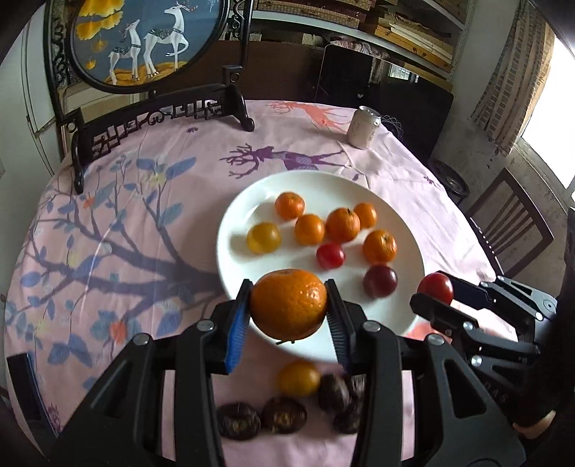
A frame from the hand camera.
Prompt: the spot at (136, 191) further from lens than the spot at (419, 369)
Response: yes

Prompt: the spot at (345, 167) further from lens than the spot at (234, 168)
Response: yes

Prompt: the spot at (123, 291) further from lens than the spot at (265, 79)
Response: no

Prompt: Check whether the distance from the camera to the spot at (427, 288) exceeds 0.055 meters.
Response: yes

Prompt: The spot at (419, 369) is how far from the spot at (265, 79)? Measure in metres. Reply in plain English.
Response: The distance is about 1.181 meters.

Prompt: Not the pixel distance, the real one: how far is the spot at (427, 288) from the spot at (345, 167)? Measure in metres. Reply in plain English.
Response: ~0.309 meters

